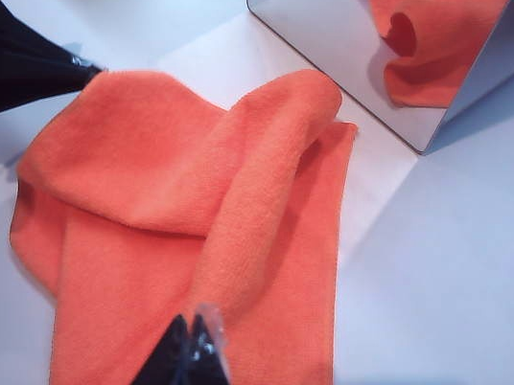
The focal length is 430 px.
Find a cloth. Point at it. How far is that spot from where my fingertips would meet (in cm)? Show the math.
Where the fingertips would meet: at (191, 323), depth: about 9.6 cm
Cloth: at (165, 202), depth: about 26.8 cm
Ahead = object depth - fingertip depth = 26.8 - 9.6 = 17.2 cm
Right of the fingertips: about -3.2 cm
Down from the fingertips: about -0.7 cm
Straight-line distance = sqrt(ahead^2 + right^2 + down^2) = sqrt(17.2^2 + (-3.2)^2 + (-0.7)^2) = 17.5 cm
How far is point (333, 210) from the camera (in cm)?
28.0
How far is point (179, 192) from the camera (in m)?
0.267
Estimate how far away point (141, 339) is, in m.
0.246
